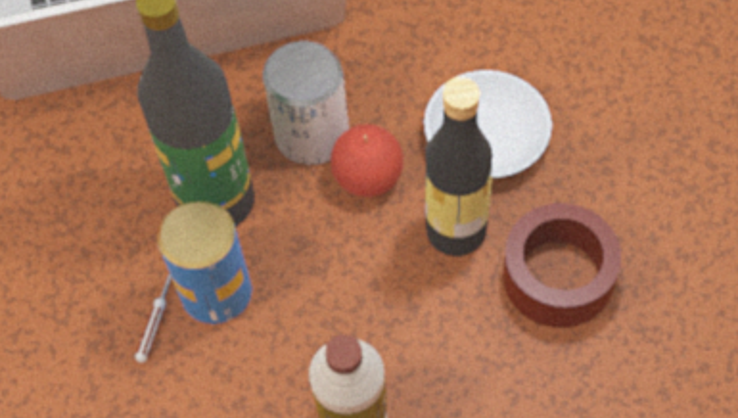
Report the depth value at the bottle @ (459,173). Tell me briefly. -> Approximately 1089 mm.
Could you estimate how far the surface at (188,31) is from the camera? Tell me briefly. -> Looks like 1252 mm.
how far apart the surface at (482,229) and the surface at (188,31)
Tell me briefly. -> About 343 mm, straight-line.
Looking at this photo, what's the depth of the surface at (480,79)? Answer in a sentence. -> The surface at (480,79) sits about 1287 mm away.
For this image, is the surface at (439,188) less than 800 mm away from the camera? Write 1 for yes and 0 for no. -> 0
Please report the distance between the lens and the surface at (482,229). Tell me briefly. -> About 1190 mm from the camera.
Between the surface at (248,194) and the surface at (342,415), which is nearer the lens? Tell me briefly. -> Should be the surface at (342,415).
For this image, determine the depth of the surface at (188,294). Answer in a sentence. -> That's 1140 mm.
